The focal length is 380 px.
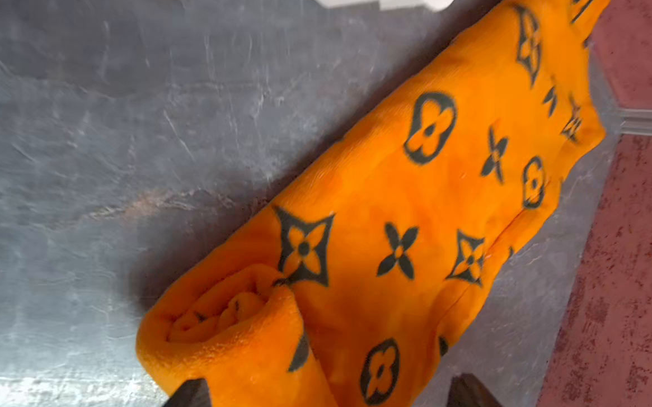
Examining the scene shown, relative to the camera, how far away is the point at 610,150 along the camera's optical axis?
25.47 inches

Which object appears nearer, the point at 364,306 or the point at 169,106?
the point at 169,106

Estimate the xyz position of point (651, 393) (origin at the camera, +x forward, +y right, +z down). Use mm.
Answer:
(606, 517, 281)

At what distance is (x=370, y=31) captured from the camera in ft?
0.843

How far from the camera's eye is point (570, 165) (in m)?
0.447

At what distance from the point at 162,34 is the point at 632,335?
0.802 metres

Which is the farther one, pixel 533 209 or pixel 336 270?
pixel 533 209

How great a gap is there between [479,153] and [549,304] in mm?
401

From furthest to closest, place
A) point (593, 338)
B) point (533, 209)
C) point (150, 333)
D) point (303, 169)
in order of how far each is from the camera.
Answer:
point (593, 338) → point (533, 209) → point (303, 169) → point (150, 333)

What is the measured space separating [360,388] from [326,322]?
0.073 meters

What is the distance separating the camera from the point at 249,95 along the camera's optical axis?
0.694ft

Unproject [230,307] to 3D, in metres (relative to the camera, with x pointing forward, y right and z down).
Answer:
(0.194, -0.048, 0.049)

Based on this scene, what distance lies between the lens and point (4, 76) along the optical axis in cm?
14.6

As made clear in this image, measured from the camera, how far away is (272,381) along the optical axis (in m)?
0.185

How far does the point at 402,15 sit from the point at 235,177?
0.170m

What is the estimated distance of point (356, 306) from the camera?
0.285 meters

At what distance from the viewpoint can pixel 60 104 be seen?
6.28 inches

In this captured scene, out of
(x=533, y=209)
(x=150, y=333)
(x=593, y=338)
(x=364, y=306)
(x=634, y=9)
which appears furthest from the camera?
(x=593, y=338)

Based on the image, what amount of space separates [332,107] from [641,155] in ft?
2.381

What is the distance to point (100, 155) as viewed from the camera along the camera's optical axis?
173mm

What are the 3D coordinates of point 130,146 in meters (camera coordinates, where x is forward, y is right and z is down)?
(0.180, -0.094, -0.026)

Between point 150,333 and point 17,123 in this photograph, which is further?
point 150,333

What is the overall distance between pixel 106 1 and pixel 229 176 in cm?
9.6
